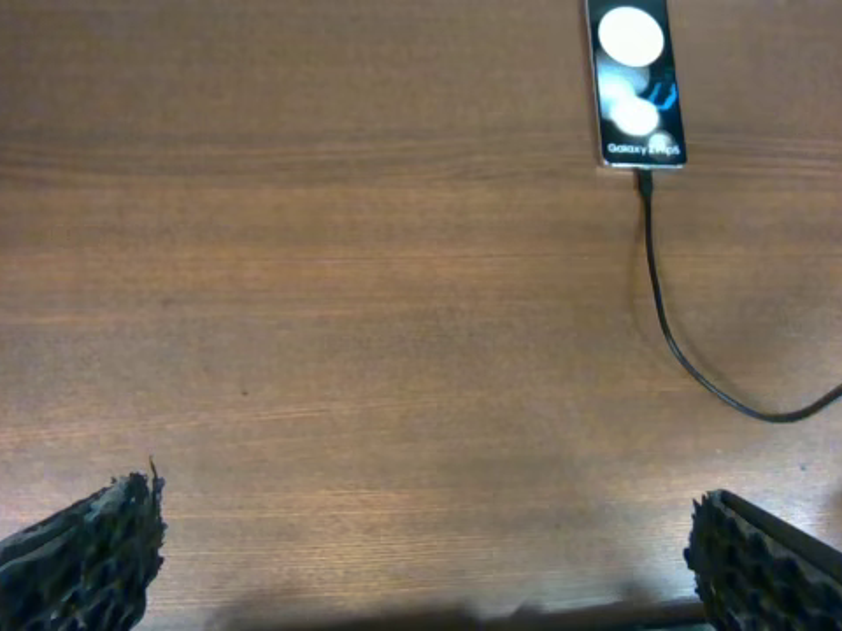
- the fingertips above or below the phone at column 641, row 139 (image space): below
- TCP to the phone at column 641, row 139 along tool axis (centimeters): 39.9
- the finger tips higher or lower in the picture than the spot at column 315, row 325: lower
